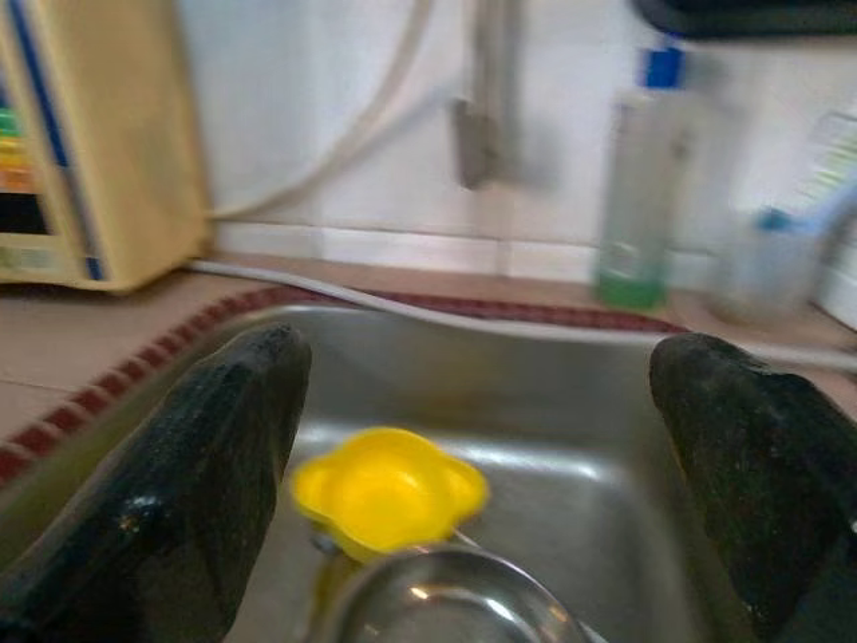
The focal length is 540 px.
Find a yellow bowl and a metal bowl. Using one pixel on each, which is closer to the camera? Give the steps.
Yellow bowl: pixel (384, 488), depth ≈ 44.3 cm
Metal bowl: pixel (442, 595), depth ≈ 34.7 cm
Depths: 34.7 < 44.3
Closer to the camera: metal bowl
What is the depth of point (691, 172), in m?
0.454
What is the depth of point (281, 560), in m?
0.407
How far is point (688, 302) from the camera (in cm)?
46.5
